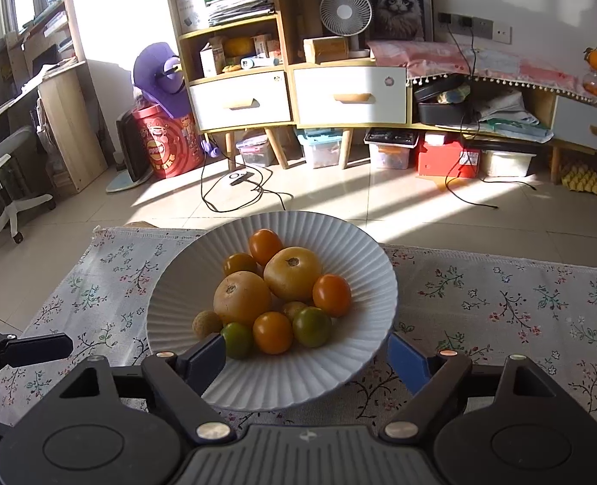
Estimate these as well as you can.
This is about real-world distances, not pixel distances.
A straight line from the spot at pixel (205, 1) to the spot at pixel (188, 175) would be 73.4 cm long.
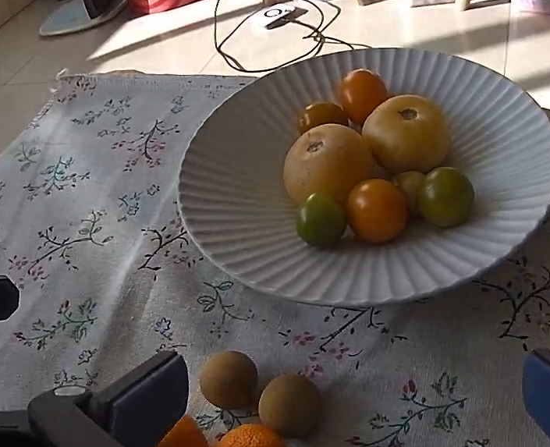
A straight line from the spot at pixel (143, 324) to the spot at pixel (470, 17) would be 103.8 cm long.
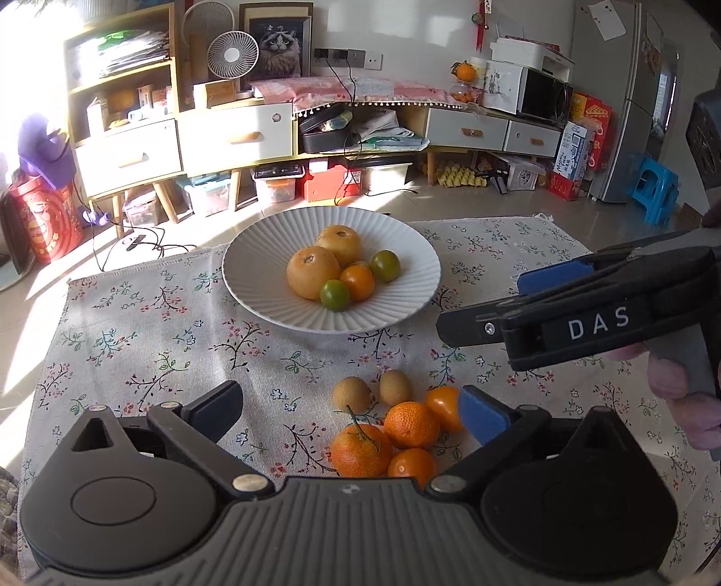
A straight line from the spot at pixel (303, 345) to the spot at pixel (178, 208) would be 109.4 cm long.
